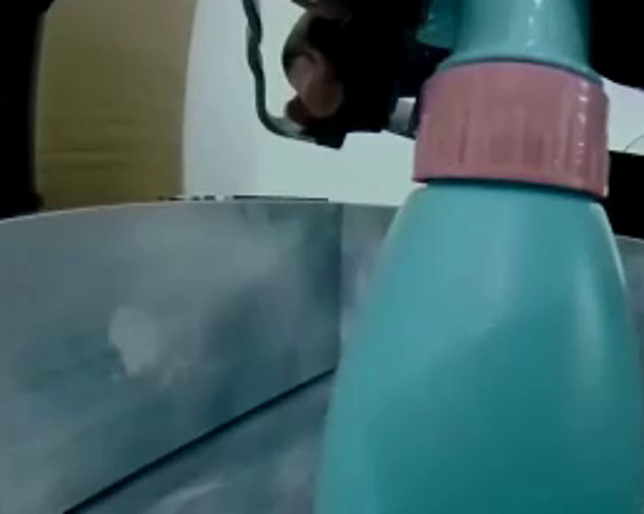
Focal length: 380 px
I'm trying to figure out if the pink collar at pixel (512, 129) or pixel (354, 234) is closer to the camera. Which?
the pink collar at pixel (512, 129)
Please estimate how far pixel (354, 234) lies from the pink collar at pixel (512, 129). Use inches.
9.7 in
Camera distance of pixel (314, 442)? Use inches.
8.7 in
what is distance of pixel (216, 500) to the camera
Use inches.
6.9 in
Can you tell if pixel (402, 432) is closer to the camera than pixel (291, 332)? Return a boolean.
true
Work out how far pixel (442, 89) is from pixel (540, 324). Use inches.
1.7 in
